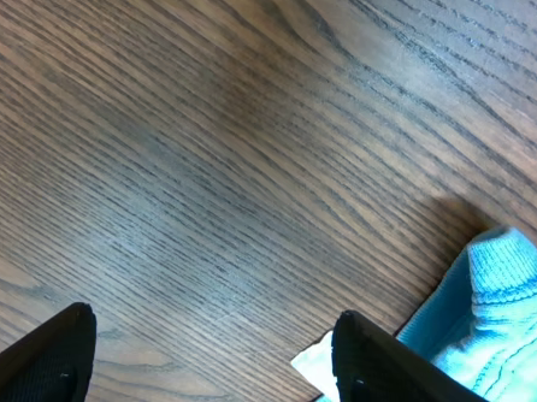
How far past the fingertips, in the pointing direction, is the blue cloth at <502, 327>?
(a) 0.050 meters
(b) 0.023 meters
(b)
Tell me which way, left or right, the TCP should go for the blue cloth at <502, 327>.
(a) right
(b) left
(a)
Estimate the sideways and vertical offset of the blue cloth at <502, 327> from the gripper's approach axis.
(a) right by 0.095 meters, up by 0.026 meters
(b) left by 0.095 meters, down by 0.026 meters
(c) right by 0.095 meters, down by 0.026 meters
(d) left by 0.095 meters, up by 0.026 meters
(c)
